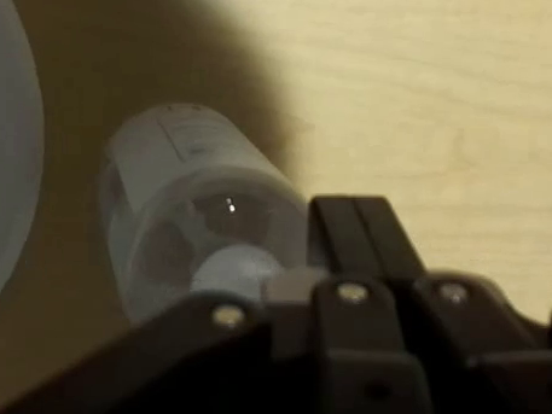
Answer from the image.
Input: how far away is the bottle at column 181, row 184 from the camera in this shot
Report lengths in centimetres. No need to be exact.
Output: Maybe 23 cm.
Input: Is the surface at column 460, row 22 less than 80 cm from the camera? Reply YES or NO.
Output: YES
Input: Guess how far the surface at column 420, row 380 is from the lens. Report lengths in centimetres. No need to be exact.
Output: Its depth is about 10 cm.
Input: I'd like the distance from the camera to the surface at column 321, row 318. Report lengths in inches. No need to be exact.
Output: Maybe 5 in.
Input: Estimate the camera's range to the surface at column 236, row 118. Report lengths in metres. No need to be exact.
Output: Its depth is about 0.33 m.
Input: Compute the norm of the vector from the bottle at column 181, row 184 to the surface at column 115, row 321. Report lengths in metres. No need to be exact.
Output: Somewhere around 0.13 m.
